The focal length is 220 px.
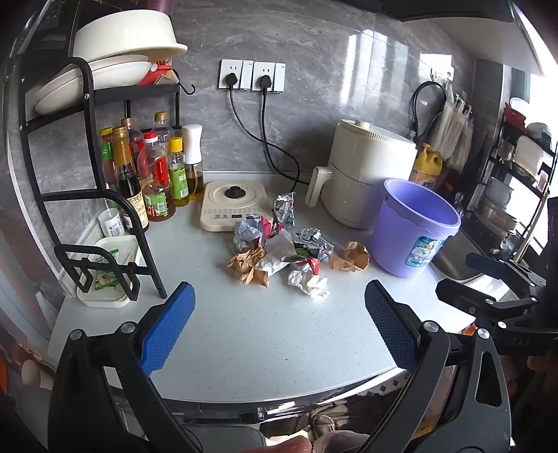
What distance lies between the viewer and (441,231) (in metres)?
0.306

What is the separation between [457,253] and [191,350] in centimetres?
92.8

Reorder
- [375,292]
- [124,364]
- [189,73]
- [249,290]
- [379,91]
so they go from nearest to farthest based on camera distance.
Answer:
[124,364]
[375,292]
[249,290]
[189,73]
[379,91]

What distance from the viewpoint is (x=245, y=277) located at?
36.5 cm

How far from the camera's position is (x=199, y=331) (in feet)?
0.923

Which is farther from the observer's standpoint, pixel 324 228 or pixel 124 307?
pixel 324 228

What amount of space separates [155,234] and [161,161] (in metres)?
0.169

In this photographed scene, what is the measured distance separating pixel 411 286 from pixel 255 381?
14.67 inches

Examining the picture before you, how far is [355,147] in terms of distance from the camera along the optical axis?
0.449m

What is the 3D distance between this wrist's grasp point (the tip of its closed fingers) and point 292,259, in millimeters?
260

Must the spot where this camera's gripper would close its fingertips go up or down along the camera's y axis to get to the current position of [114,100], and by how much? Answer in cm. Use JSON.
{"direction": "up", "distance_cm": 18.9}

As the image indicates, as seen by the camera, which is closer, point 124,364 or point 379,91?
point 124,364

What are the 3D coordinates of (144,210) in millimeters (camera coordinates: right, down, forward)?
(-310, -30, 427)

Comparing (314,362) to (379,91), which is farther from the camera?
(379,91)

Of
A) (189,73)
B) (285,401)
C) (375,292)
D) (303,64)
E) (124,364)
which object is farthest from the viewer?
(303,64)

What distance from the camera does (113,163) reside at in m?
0.353

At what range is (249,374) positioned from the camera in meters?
0.240

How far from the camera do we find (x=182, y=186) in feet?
1.698

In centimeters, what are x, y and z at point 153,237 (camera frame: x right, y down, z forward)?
(-28.9, 3.1, 43.7)

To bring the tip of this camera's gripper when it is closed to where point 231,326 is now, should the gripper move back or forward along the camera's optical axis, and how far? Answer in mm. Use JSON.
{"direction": "forward", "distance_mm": 168}

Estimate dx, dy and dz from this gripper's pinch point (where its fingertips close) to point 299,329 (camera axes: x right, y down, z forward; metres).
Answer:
(0.033, 0.132, 0.179)

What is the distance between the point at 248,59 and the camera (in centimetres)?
44.7

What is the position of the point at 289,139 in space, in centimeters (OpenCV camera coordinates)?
(3.2, -25.1, 61.1)

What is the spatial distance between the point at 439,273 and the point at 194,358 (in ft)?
1.878

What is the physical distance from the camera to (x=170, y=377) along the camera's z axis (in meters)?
0.211

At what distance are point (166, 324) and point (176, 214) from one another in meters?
0.499

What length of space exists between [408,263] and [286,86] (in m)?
0.542
